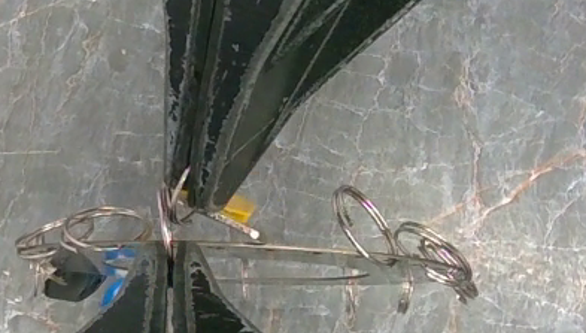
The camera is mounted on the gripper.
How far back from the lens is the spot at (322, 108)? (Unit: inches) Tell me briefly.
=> Depth: 13.5 inches.
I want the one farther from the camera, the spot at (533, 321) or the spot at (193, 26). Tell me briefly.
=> The spot at (533, 321) is deeper.
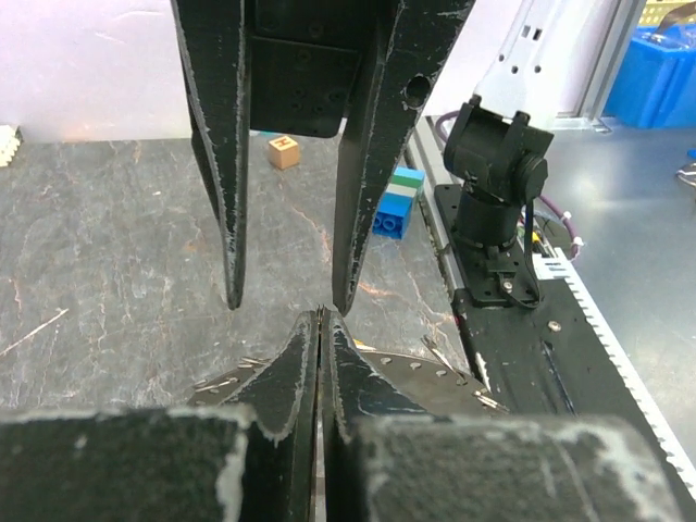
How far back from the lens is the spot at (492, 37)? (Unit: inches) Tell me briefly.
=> Depth: 26.8 inches.
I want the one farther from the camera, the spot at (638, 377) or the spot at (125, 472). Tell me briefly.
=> The spot at (638, 377) is deeper.
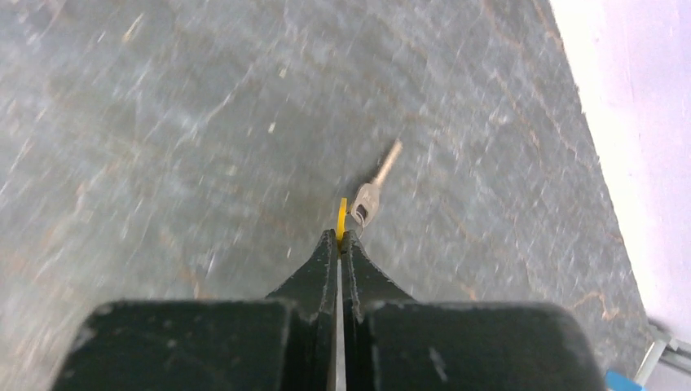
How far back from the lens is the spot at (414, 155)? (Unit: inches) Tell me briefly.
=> Depth: 8.3 inches.
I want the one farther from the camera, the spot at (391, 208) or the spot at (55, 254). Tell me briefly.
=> The spot at (391, 208) is deeper.
